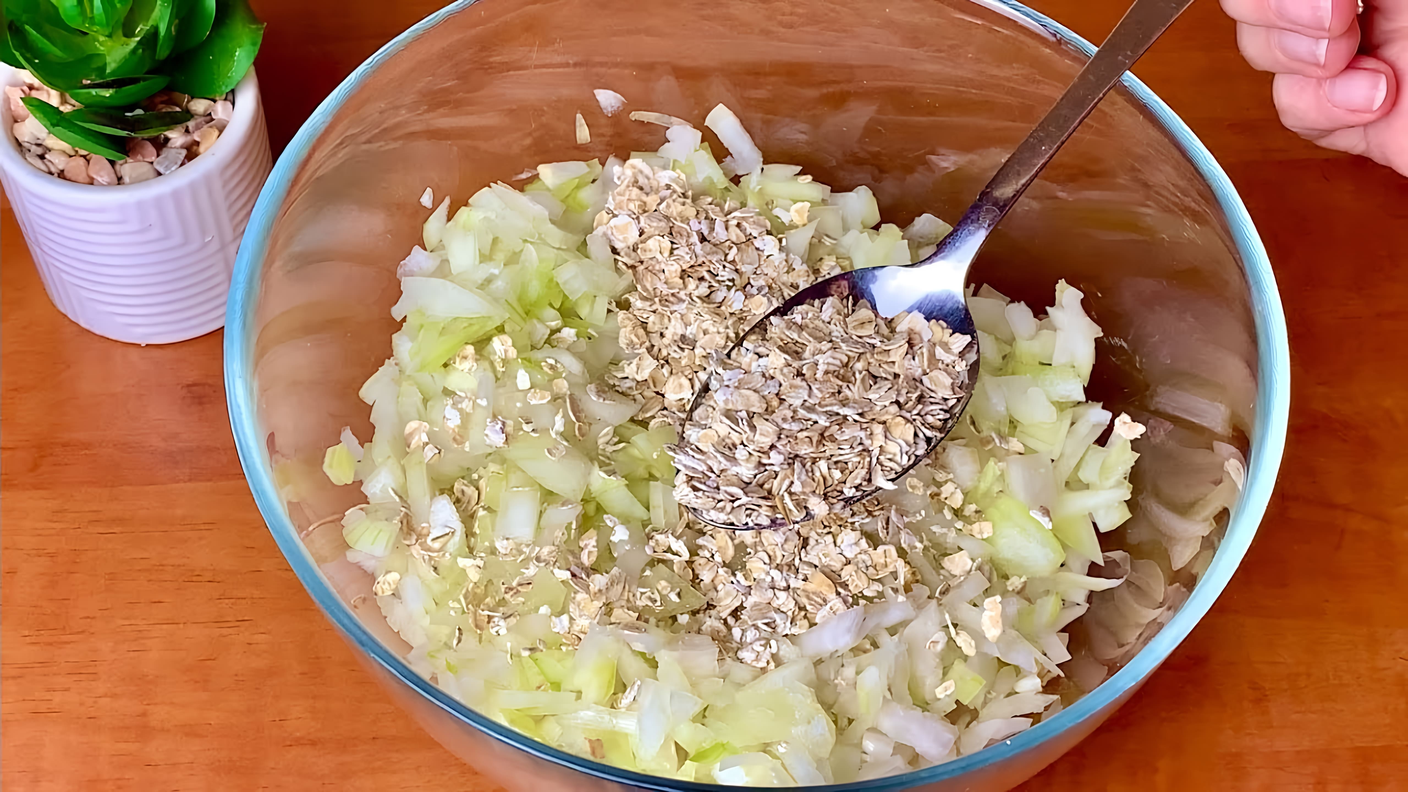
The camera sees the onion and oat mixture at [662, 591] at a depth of 41.1 cm.
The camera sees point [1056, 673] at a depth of 40.9 cm.
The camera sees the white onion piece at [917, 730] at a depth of 39.1 cm.
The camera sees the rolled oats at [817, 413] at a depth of 42.3 cm.
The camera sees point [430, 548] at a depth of 41.0 cm.
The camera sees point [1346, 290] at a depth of 47.9 cm.
